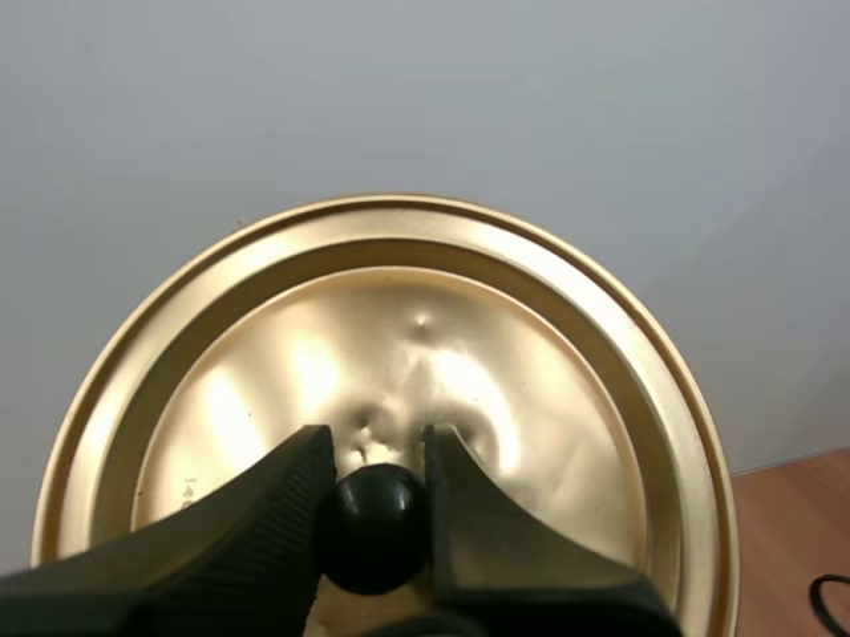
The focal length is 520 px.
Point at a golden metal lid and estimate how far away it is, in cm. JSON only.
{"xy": [379, 317], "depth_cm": 14.7}
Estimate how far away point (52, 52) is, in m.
0.258
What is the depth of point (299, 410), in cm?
14.1
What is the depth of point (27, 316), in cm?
31.9
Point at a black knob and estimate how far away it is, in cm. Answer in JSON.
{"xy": [373, 516], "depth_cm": 11.0}
